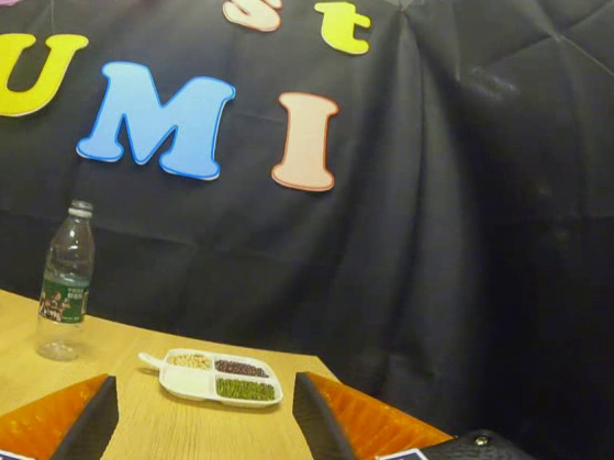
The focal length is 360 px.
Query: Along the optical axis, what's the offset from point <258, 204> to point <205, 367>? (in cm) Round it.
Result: -43 cm
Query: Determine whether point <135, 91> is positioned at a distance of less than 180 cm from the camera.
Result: Yes
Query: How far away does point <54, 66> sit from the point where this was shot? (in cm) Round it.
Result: 68 cm
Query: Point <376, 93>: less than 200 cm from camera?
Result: Yes
